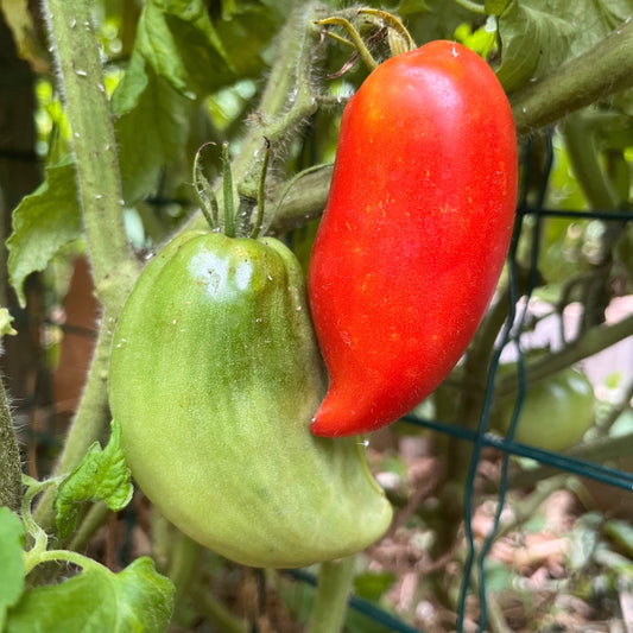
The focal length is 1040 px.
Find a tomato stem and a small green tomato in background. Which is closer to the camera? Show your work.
Tomato stem: pixel (261, 190), depth ≈ 30.2 cm
Small green tomato in background: pixel (550, 411), depth ≈ 48.2 cm
Depths: 30.2 < 48.2
Closer to the camera: tomato stem
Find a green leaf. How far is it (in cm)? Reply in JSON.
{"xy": [97, 603], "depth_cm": 26.2}
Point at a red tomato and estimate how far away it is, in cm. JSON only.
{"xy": [411, 230], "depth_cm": 28.1}
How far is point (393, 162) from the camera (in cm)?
28.1
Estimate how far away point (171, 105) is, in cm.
42.3
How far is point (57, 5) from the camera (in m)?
0.35
